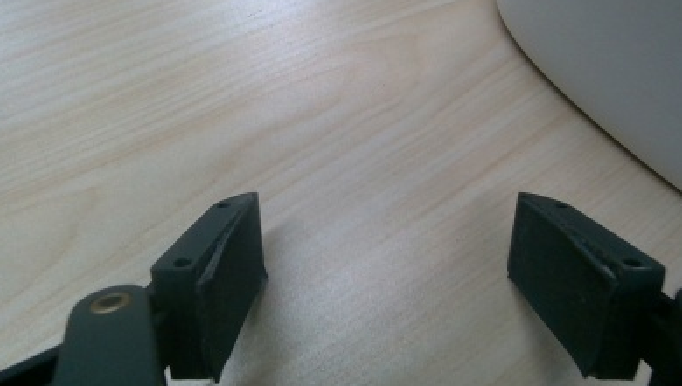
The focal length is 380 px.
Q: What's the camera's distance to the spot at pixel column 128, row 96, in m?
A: Approx. 0.142 meters.
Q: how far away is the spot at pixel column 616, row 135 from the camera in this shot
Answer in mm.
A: Approx. 127 millimeters.
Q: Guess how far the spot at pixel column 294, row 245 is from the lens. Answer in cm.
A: Approx. 11.3 centimeters.
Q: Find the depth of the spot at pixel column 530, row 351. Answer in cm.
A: Approx. 9.7 centimeters.
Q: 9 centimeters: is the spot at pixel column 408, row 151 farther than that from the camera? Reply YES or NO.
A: YES.
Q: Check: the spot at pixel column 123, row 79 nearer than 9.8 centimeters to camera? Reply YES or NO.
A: NO.
